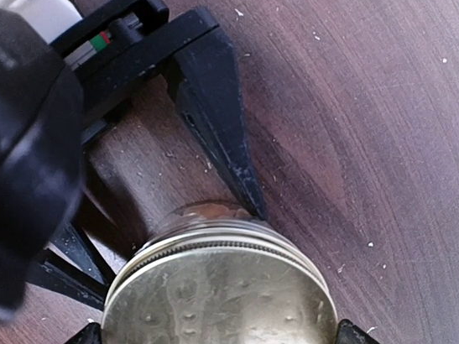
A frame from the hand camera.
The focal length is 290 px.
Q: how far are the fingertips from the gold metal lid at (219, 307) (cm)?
The gap from the gripper tips to the gold metal lid at (219, 307) is around 2.2 centimetres.
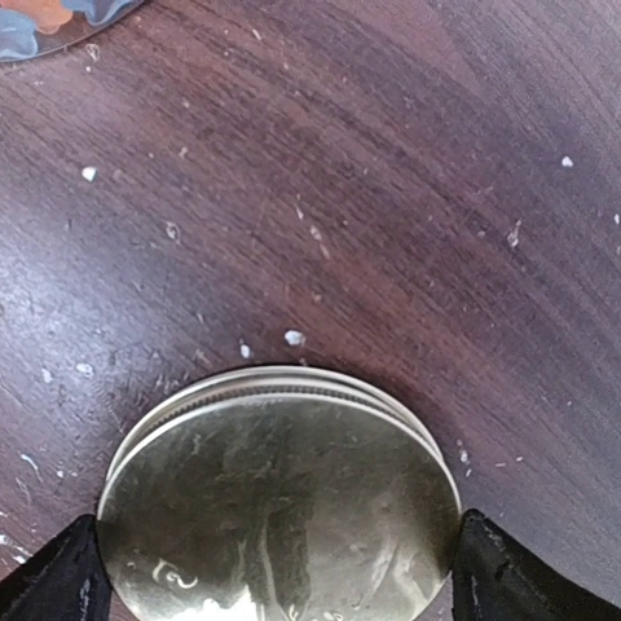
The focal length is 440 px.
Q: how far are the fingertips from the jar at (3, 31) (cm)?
The gap from the gripper tips to the jar at (3, 31) is around 12.6 centimetres.
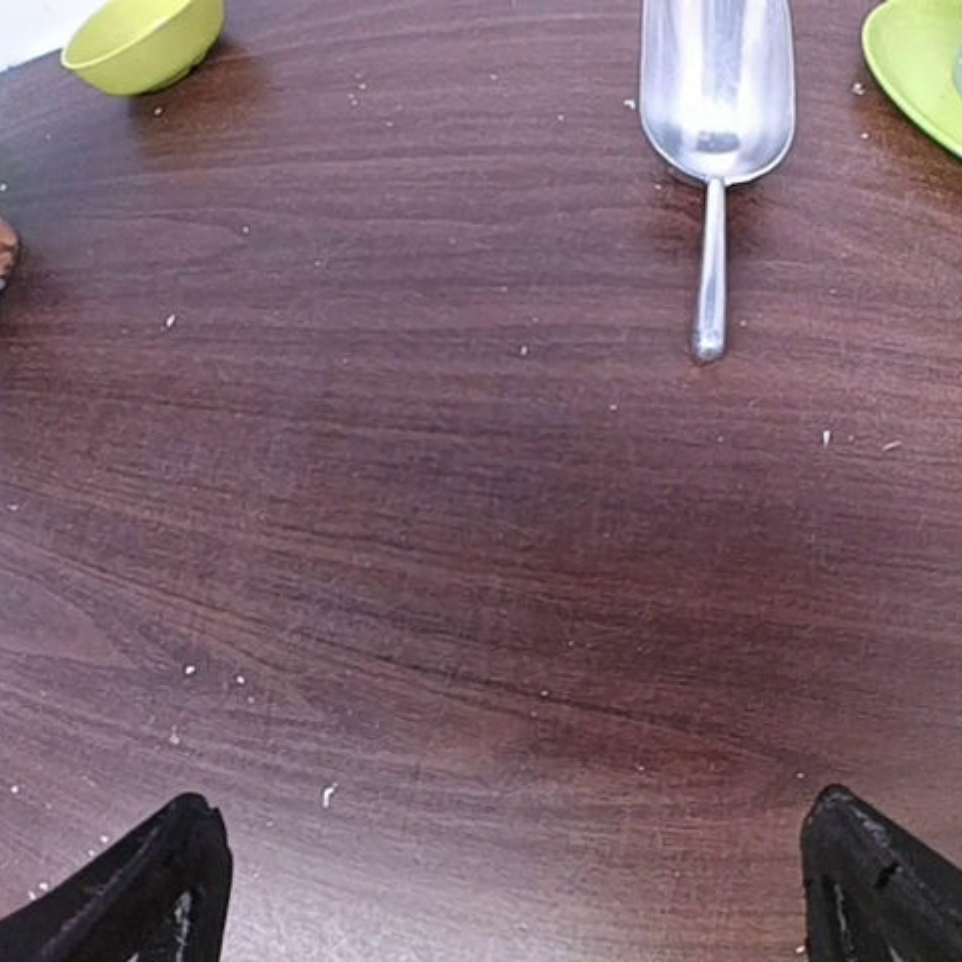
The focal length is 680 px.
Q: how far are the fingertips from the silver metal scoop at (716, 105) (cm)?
The gap from the gripper tips to the silver metal scoop at (716, 105) is around 23.9 centimetres.
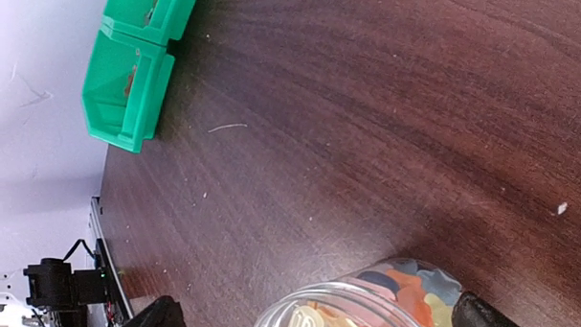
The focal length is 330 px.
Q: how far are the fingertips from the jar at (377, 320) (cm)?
The gap from the gripper tips to the jar at (377, 320) is around 1.9 centimetres.
